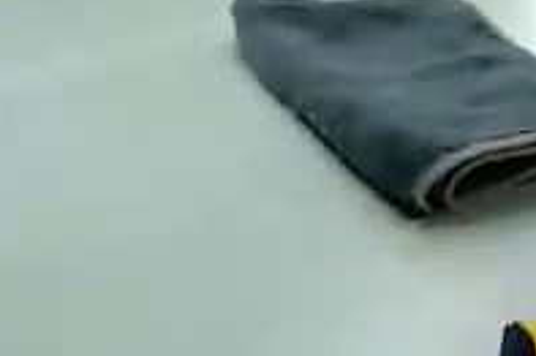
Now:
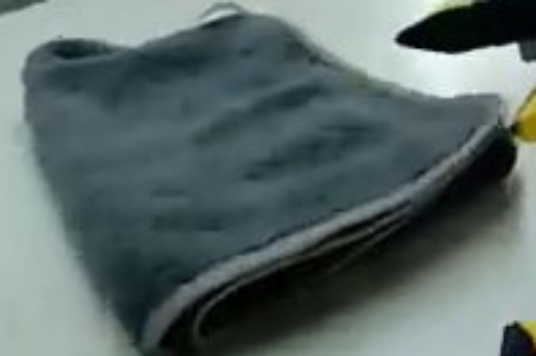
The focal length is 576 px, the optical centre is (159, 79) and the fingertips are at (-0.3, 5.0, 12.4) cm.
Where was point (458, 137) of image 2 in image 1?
out of view
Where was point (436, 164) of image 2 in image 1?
out of view
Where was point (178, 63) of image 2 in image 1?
[385, 18]
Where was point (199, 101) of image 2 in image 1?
[406, 49]
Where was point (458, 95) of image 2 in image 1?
out of view
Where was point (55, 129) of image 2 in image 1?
[278, 51]
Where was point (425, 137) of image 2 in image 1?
out of view
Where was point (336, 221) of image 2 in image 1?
out of view
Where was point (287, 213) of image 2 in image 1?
[499, 126]
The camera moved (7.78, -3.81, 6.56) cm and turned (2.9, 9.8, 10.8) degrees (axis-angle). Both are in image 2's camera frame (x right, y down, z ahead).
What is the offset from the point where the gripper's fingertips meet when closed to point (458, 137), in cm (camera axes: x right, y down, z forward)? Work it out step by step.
In image 1: out of view, so can't triangulate
Depth ≈ 20.1 cm
Right of the camera ≈ 11.6 cm
Down from the camera ≈ 2.2 cm
From the fingertips = (right, down, depth) - fingertips = (11.6, 2.2, 20.1) - (-0.3, 5.0, 12.4) = (11.9, -2.8, 7.7) cm
Is that point where the fingertips would close? no
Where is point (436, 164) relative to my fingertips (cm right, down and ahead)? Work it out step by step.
In image 1: out of view, so can't triangulate
Depth ≈ 18.9 cm
Right of the camera ≈ 10.0 cm
Down from the camera ≈ 3.1 cm
From the fingertips = (right, down, depth) - fingertips = (10.0, 3.1, 18.9) - (-0.3, 5.0, 12.4) = (10.3, -1.9, 6.5) cm
Is that point where the fingertips would close? no
